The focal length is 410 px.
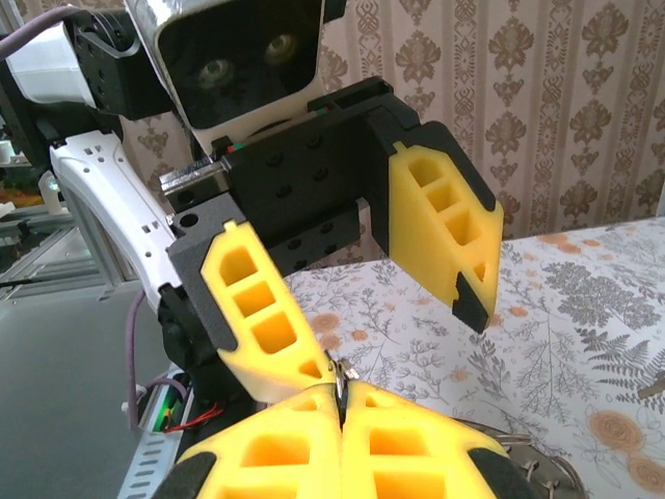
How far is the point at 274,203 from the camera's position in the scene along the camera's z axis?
0.520 ft

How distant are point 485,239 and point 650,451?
1.129ft

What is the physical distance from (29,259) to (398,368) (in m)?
0.855

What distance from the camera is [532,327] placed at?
482 millimetres

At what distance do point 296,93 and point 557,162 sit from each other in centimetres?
69.2

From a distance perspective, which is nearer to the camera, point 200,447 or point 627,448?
point 200,447

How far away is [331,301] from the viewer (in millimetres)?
586

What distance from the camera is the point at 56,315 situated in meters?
0.655

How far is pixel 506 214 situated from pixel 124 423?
2.201ft

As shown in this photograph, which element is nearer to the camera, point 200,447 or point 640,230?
point 200,447

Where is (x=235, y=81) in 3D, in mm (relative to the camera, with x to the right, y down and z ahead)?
(-30, -50, 122)

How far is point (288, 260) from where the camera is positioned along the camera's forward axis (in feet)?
0.588

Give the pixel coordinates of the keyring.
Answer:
(338, 373)

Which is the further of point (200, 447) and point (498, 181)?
point (498, 181)

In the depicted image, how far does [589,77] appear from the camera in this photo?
0.635 metres

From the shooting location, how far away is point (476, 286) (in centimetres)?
12.5

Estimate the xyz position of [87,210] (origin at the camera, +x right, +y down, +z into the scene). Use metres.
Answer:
(-0.404, -0.063, 0.656)

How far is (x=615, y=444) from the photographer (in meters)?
0.345
